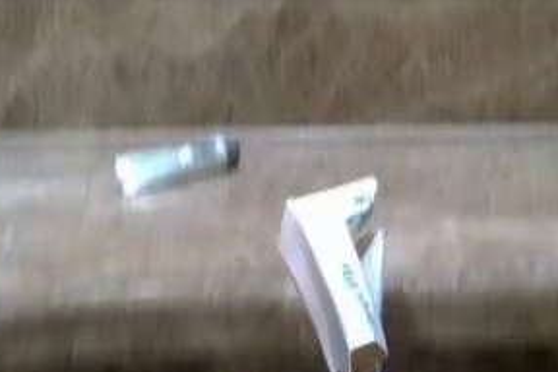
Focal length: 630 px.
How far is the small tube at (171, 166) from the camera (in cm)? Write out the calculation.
Physical span ≈ 11.6 cm
Opposite edges: (117, 177), (239, 153)
Span in the image = √((239 − 117)² + (177 − 153)²) = 124 px
Depth = focal length × physical span / span in the image = 630 × 11.6 / 124 = 58.9 cm
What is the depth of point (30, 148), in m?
0.685
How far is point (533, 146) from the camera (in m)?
0.700
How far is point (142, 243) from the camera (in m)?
0.446
